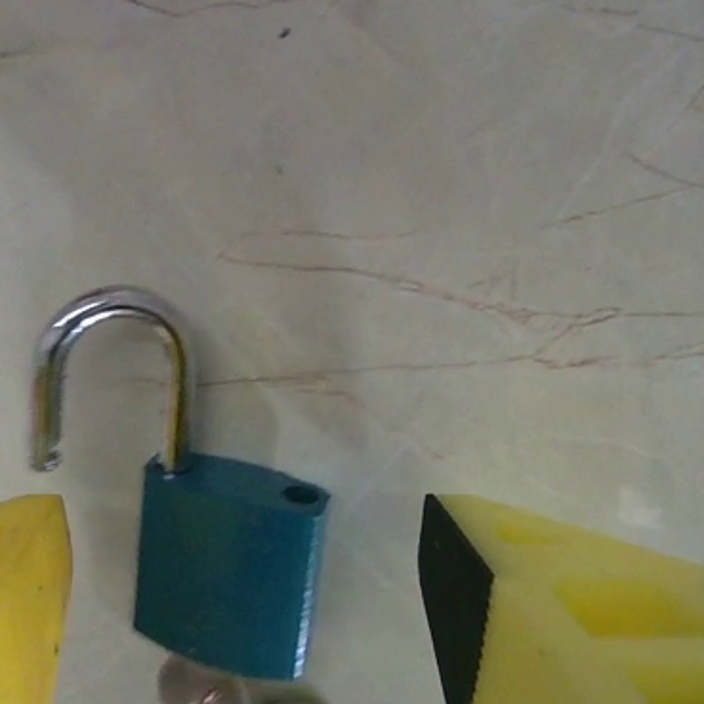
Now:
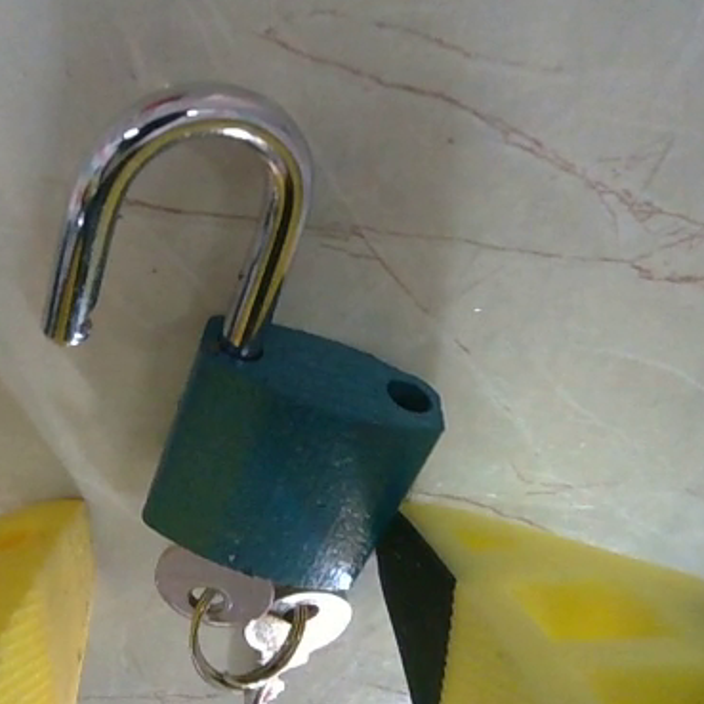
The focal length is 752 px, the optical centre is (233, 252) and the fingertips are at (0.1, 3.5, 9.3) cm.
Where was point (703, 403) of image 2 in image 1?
[663, 469]
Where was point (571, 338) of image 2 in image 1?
[517, 430]
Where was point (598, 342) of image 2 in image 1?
[540, 430]
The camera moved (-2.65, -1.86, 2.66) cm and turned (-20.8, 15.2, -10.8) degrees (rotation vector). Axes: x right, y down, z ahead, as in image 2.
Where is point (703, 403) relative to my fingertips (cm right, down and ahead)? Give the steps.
Match in image 1: (663, 469)
Lens distortion: small
With the camera's turn undone = (663, 469) rotated by (20.8, -15.2, 10.8) degrees = (398, 231)
Shift in x = 398 - 703 = -305 px
Pixels from centre = 398 - 233 = 165 px
Depth = (focal length × move right - pixels from centre × move ahead) / shift = (752 × (-2.65) - 165 × 2.66) / (-305) = (-1992.8 - 438.9) / (-305) = -2431.7 / (-305) = 8.0 cm
Right of the camera = (x - centre x) × depth / focal length = (703 - 233) × 8.0 / 752 = 5.0 cm
Down from the camera = (y - centre y) × depth / focal length = (403 - 252) × 8.0 / 752 = 1.6 cm
Offset = (right, down, depth) - fingertips = (5.0, 1.6, 8.0) - (0.1, 3.5, 9.3) = (4.9, -1.9, -1.3) cm
Between the fingers? no
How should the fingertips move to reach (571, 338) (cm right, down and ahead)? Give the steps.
Match in image 1: (517, 430)
Lens distortion: small
With the camera's turn undone = (517, 430) rotated by (20.8, -15.2, 10.8) degrees = (290, 179)
Shift in x = 290 - 571 = -281 px
Pixels from centre = 290 - 233 = 57 px
Depth = (focal length × move right - pixels from centre × move ahead) / shift = (752 × (-2.65) - 57 × 2.66) / (-281) = (-1992.8 - 151.62) / (-281) = -2144.42 / (-281) = 7.6 cm
Right of the camera = (x - centre x) × depth / focal length = (571 - 233) × 7.6 / 752 = 3.4 cm
Down from the camera = (y - centre y) × depth / focal length = (338 - 252) × 7.6 / 752 = 0.9 cm
Offset = (right, down, depth) - fingertips = (3.4, 0.9, 7.6) - (0.1, 3.5, 9.3) = (3.3, -2.6, -1.7) cm
Between the fingers? no
